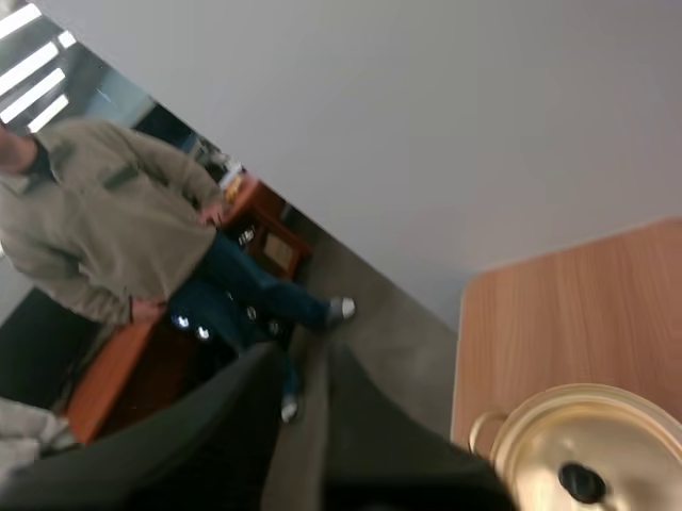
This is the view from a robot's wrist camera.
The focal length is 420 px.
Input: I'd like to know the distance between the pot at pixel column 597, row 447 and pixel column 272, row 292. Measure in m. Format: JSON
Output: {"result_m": 1.476}
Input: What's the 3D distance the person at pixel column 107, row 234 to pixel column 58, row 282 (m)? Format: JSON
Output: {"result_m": 0.184}
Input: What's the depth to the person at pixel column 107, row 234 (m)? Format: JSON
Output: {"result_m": 1.146}
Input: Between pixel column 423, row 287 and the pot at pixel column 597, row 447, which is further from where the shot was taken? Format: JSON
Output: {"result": "pixel column 423, row 287"}
